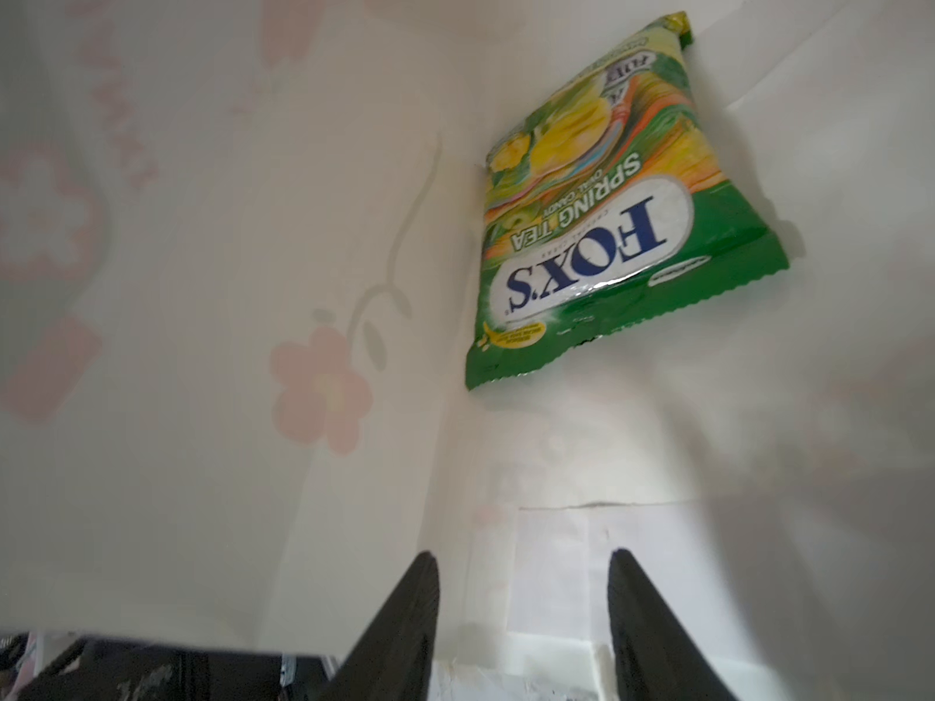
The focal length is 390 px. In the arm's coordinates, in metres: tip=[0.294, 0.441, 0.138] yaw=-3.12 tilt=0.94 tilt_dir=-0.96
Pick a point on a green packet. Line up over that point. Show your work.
Green packet: at (623, 229)
Where the gripper would land: (603, 541)
Offset right in the picture ~ 0.012 m
Offset up in the picture ~ 0.108 m
Picture right, in the arm's axes = (cos(yaw), sin(yaw)) = (cos(-3.12), sin(-3.12)) = (-1.000, -0.022)
Picture up, in the arm's axes = (-sin(yaw), cos(yaw)) = (0.022, -1.000)
Move = offset right * picture right + offset up * picture up = 0.012 * (-1.000, -0.022) + 0.108 * (0.022, -1.000) = (-0.010, -0.108) m
New position = tip + move = (0.294, 0.441) + (-0.010, -0.108) = (0.284, 0.333) m
Length of the move = sqrt((-0.010)**2 + (-0.108)**2) = 0.108 m
Lined up before moving (within 0.02 m)? 0.108 >= 0.02, so no
